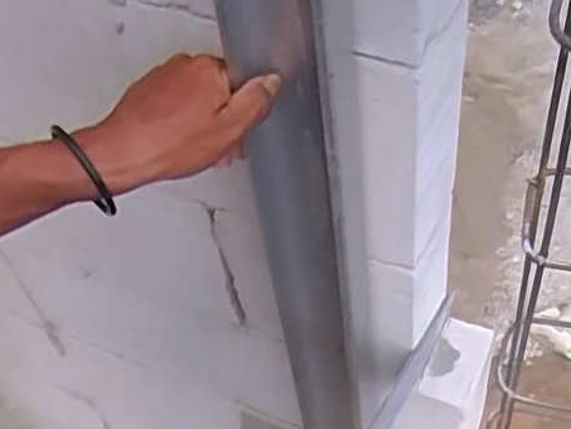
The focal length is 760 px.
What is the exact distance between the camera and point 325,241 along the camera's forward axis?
0.61 meters

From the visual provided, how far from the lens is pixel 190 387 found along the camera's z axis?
3.369ft

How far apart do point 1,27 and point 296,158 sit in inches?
10.31

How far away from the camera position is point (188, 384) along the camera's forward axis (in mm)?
1025

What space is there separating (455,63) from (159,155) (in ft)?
0.73

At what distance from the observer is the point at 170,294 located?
85.9 cm

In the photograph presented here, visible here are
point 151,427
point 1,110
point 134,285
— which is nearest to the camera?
point 1,110

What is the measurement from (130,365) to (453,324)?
481 mm

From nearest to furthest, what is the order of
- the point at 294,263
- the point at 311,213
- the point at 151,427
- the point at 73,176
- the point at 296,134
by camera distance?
1. the point at 73,176
2. the point at 296,134
3. the point at 311,213
4. the point at 294,263
5. the point at 151,427

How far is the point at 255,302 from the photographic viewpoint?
2.514ft

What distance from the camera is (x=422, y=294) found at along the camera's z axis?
2.130 feet

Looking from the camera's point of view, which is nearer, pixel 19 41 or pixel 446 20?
pixel 446 20

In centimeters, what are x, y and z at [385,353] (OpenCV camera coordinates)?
(9.4, 13.1, 70.5)

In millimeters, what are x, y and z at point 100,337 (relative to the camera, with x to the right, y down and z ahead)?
(-241, 164, 1052)

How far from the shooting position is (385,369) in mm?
724

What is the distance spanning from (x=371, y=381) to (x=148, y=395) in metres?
0.48

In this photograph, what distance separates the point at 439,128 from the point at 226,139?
0.16 metres

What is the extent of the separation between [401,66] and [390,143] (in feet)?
0.23

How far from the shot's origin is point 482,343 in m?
0.78

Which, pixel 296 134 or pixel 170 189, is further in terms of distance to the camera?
pixel 170 189

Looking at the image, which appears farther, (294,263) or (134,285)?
(134,285)

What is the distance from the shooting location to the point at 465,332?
2.605 feet

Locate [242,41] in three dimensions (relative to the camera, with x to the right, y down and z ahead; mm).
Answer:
(-26, -111, 502)
